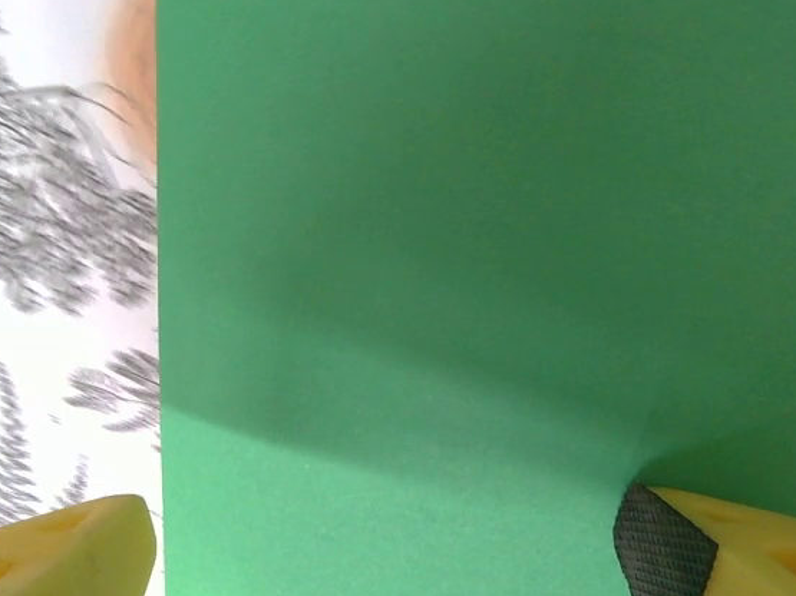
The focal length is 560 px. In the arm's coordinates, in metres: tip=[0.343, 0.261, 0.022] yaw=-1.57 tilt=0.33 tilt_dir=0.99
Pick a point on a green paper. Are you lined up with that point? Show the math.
Green paper: pixel (499, 214)
Spot straight below the gripper: (404, 485)
Error right in the picture ≈ 0.015 m
Error up in the picture ≈ 0.049 m
Picture right, in the arm's axes = (cos(yaw), sin(yaw)) = (cos(-1.57), sin(-1.57)) = (0.001, -1.000)
Picture up, in the arm's axes = (-sin(yaw), cos(yaw)) = (1.000, 0.001)
Move = error right · picture right + error up · picture up = 0.015 · (0.001, -1.000) + 0.049 · (1.000, 0.001) = (0.049, -0.015) m
Target = tip + move = (0.343, 0.261) + (0.049, -0.015) = (0.392, 0.246) m
Length of the move = √(0.049² + (-0.015)²) = 0.051 m
Lined up (within 0.02 m)? 0.051 ≥ 0.02, so no
